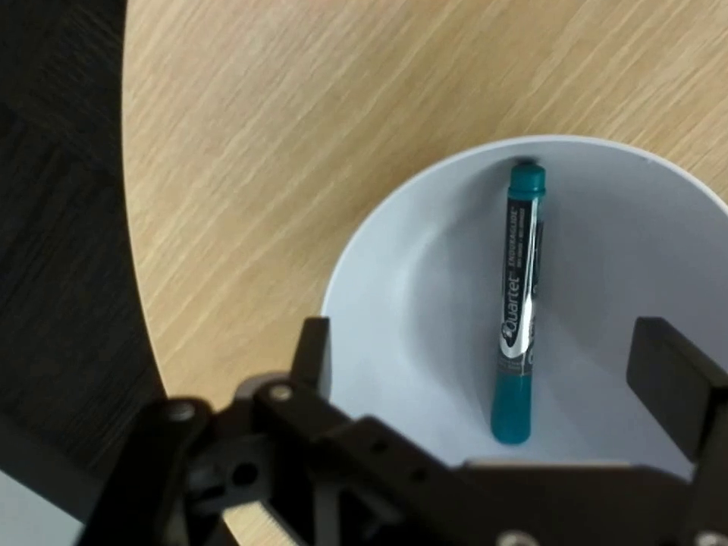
1. Roughly how much farther back than the bowl at <431, 334> is point <51, 172> (cm)?
75.3 cm.
2. Need depth of point <169, 45> from the camera. (in cm)
24.0 cm.
3. Which is the closer of the two, the marker at <522, 273> or point <26, 409>?
The marker at <522, 273>.
4. How far away from the viewer does point <434, 471> sit (cm)?
8.5 cm.
5. Report the depth value at point <489, 140>. (in cm)
24.5 cm.
6. Estimate how far from the lens point <656, 129> is. (in cm)
24.0 cm.
7. camera to point <597, 293> distance pls
(in cm)
26.2 cm.
